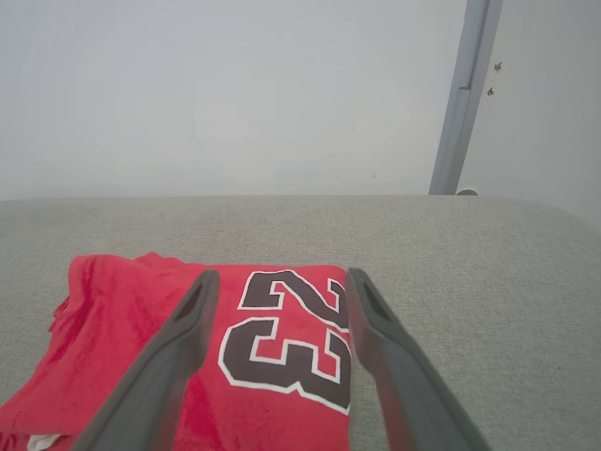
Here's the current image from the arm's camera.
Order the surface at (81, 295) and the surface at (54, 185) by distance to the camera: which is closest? surface at (81, 295)
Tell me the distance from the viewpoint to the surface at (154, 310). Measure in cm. 20.2
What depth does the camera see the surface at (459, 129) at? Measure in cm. 56.8
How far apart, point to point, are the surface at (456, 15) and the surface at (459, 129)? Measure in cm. 18.1
